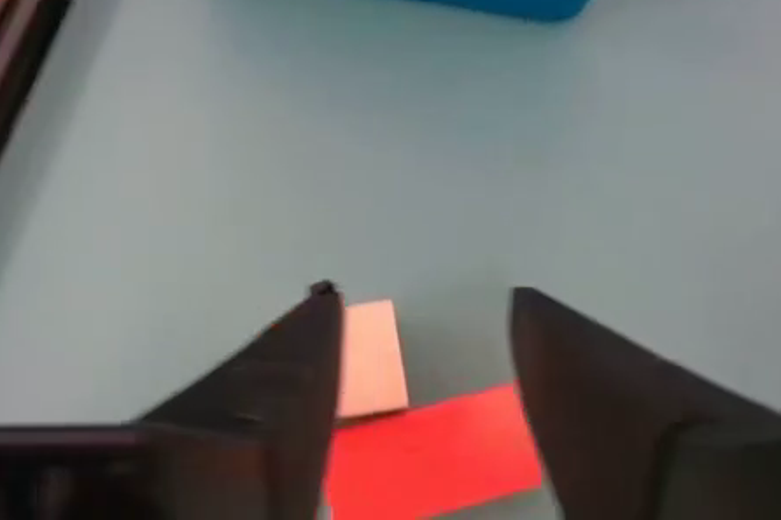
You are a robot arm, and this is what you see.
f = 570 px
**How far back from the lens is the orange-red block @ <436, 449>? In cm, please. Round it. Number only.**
16

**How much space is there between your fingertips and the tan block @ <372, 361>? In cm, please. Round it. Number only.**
5

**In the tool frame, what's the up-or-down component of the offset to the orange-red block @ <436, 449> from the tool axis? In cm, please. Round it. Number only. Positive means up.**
-7

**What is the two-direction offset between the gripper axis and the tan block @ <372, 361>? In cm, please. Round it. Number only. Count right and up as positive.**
-1, -4

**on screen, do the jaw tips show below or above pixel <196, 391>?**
above

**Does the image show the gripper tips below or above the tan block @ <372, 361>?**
above

